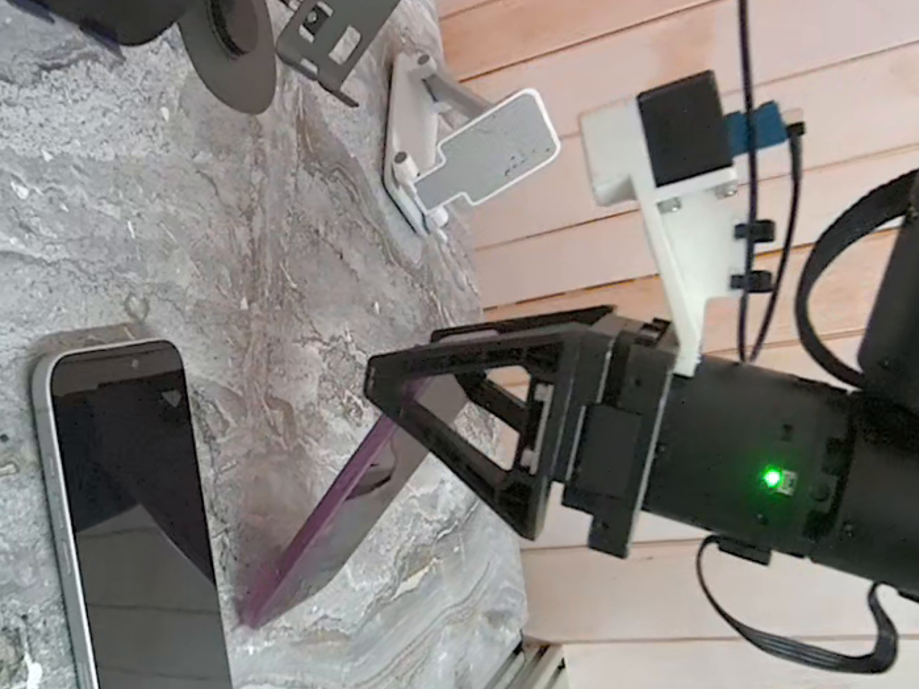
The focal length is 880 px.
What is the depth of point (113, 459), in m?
0.306
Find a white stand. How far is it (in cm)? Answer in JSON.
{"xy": [442, 165], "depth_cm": 56.7}
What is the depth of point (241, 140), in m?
0.425
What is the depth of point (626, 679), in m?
0.756
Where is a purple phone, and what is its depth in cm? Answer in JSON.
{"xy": [346, 500], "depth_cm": 37.7}
